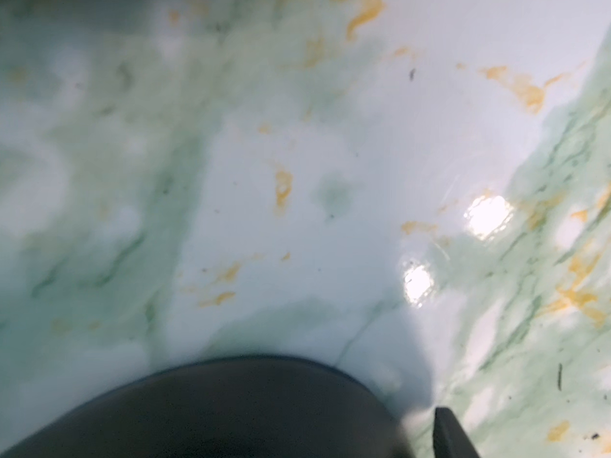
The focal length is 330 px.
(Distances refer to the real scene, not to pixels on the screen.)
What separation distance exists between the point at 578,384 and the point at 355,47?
0.118m

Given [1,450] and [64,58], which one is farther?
[1,450]

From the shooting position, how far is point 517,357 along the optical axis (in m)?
0.089

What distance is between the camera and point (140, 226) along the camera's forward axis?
0.078 meters

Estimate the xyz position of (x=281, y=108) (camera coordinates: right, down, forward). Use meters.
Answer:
(-0.004, -0.023, 0.070)

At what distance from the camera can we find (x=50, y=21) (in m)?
0.067

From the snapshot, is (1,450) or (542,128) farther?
(1,450)

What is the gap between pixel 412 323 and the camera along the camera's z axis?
85 millimetres

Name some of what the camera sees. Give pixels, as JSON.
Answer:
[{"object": "coil", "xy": [199, 436]}]

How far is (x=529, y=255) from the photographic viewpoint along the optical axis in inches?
3.13

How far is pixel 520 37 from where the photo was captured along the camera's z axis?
0.066m

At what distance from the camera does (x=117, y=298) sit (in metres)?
0.082

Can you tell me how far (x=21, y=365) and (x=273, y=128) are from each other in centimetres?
7.6

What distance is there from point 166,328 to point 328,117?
6.0 cm

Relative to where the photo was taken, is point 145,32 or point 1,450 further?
point 1,450

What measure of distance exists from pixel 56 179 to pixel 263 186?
0.039 metres

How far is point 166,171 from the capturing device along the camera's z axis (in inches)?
2.93

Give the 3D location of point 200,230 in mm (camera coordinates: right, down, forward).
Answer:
(-22, 1, 78)
